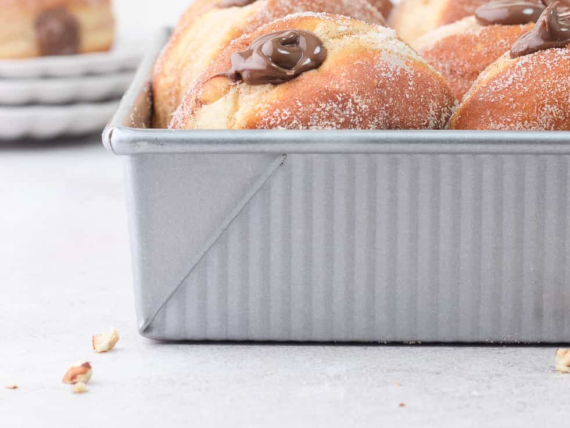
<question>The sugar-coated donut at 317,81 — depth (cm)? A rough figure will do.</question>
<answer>About 50 centimeters</answer>
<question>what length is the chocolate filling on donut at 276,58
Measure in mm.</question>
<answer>About 32 millimeters</answer>
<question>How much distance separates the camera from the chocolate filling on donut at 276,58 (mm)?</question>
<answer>About 502 millimeters</answer>
